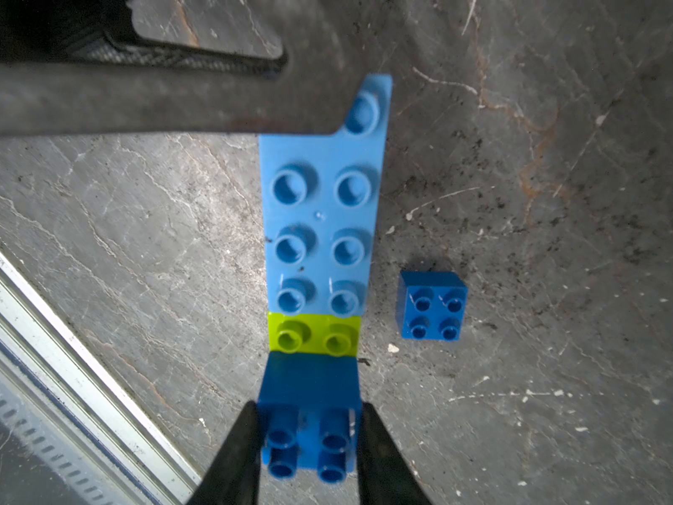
Input: How far from the bench at (99, 219) is the loose blue brick at (434, 306)? Use m. Roughly is fine. Leave out the unit.
Output: 0.20
Input: Which one is deeper in the image, the bench at (99, 219) or pixel (161, 362)?
Output: pixel (161, 362)
Input: How much extra distance from the camera does pixel (36, 390) have compared with pixel (192, 194)? Use m. Roughly is fine. Leave out the unit.
Output: 0.05
Input: Estimate depth: the loose blue brick at (434, 306). Use m. Roughly is fine. Leave out the unit.
Output: 0.16
Input: the camera and pixel (504, 325) more than 0.07 metres apart?
Output: yes
Input: Please determine how far apart pixel (125, 77) and pixel (36, 390) are. Use m. Roughly is fine. Leave out the unit.
Output: 0.29
Input: How far is pixel (125, 77) from me, looking through this camera? Use m. Roughly is fine. Leave out the unit.
Output: 0.05
